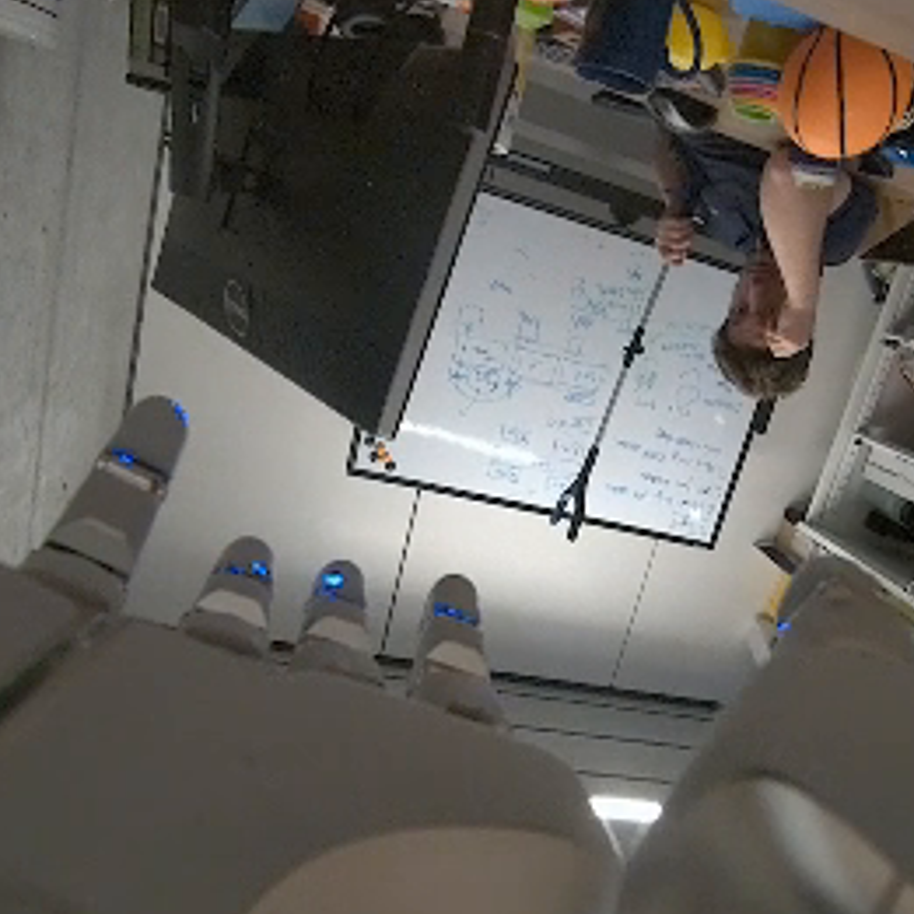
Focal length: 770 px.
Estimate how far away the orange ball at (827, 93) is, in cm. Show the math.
Real span ~ 10.9 cm
Opposite edges: (783, 74), (898, 125)
Span in the image = sqrt((898 - 783)**2 + (125 - 74)**2) = 126 px
Depth = focal length * real span / span in the image = 770 * 10.9 / 126 = 66.6 cm
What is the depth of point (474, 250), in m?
1.993
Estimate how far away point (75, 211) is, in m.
1.454
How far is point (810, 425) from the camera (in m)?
2.673
